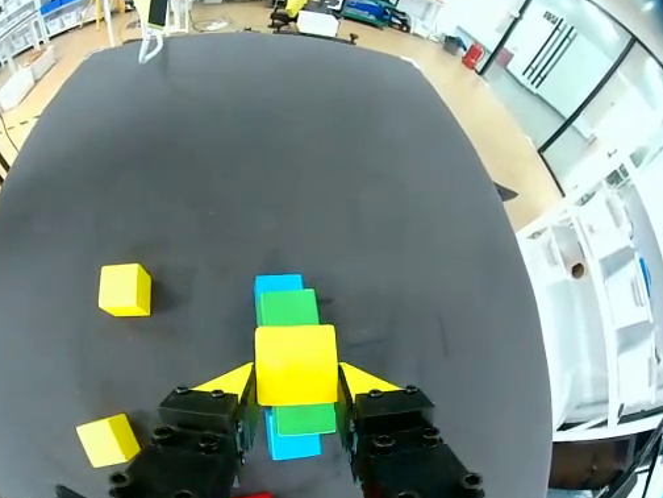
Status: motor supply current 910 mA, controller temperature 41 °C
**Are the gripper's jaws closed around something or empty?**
They are closed around a yellow block.

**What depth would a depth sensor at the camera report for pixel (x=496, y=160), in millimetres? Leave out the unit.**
1974

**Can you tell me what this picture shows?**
A black gripper with yellow fingertips holds a yellow block above green and blue pieces on a dark table, with two more yellow blocks to the left and a bright room with shelves and glass panels beyond.

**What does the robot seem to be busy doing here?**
It seems to be picking up or stacking coloured blocks on a dark table.

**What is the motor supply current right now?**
The motor supply current is 910 mA.

